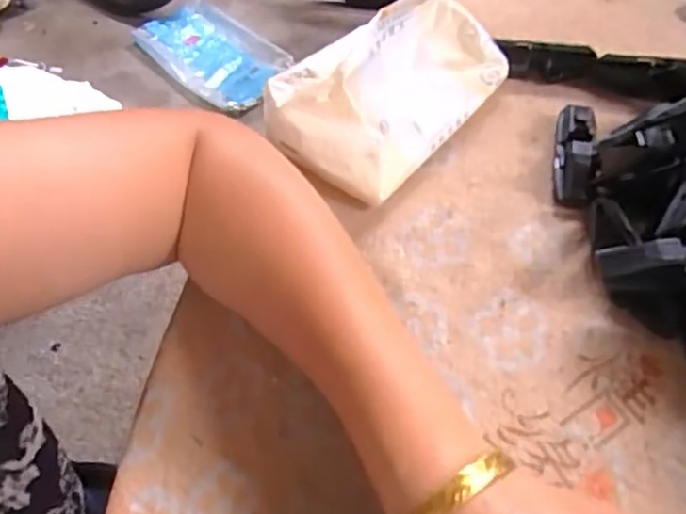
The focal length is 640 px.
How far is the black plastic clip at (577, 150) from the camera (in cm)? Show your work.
Endpoints: (577, 105), (573, 208)
Physical size ≈ 6.1 cm
Size in the image = sqrt((577 - 573)^2 + (208 - 105)^2) = 103 px
Distance from the camera = focal length * physical size / size in the image = 640 * 6.1 / 103 = 37.9 cm
